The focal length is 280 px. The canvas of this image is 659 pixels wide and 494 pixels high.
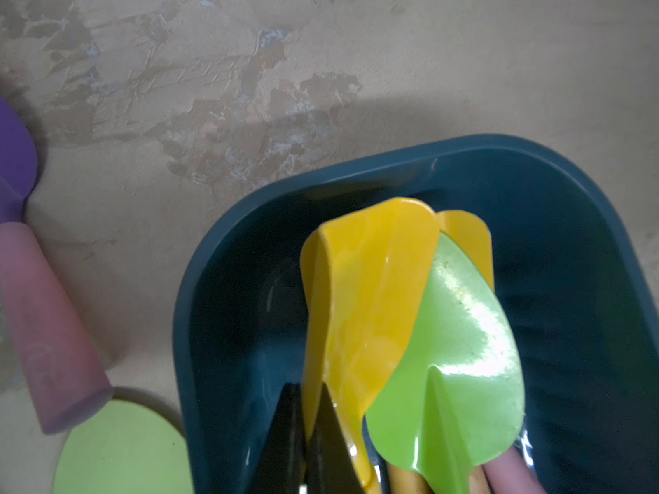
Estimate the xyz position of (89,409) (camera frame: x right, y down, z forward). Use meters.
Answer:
(-0.103, 0.065, 0.110)

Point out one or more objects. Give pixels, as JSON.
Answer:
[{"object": "yellow shovel", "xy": [364, 277]}]

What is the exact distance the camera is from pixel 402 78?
0.578ft

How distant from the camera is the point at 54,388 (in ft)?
0.343

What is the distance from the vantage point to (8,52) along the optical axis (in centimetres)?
14.3

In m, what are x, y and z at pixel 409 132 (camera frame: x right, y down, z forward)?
(0.048, -0.066, 0.173)

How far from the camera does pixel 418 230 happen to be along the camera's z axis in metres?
0.108

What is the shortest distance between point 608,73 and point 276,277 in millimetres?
252

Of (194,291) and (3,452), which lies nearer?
(194,291)

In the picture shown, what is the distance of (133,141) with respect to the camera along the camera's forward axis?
14.9 centimetres

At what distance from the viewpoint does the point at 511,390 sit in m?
0.120

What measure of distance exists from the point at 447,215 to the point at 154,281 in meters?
0.149

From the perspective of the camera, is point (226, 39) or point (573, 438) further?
point (226, 39)

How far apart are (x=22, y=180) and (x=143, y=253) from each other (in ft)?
0.242

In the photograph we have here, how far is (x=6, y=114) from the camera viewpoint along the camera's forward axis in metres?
0.130

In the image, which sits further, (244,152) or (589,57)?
(589,57)

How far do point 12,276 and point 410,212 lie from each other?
7.06 inches

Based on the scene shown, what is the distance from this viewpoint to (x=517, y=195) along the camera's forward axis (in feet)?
0.405
